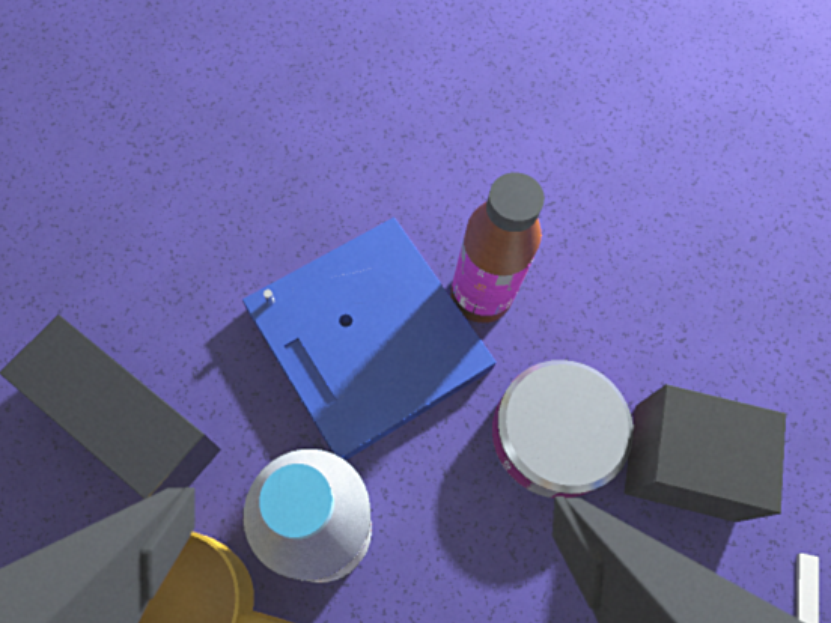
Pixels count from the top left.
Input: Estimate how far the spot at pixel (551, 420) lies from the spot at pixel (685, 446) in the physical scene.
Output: 8 centimetres
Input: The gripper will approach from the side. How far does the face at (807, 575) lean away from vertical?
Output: 88°
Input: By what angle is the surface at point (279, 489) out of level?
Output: 0°
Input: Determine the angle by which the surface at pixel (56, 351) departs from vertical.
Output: 90°
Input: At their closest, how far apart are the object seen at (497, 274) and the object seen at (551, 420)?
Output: 5 centimetres
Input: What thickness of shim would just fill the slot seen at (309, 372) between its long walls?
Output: 1 centimetre
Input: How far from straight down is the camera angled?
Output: 22°
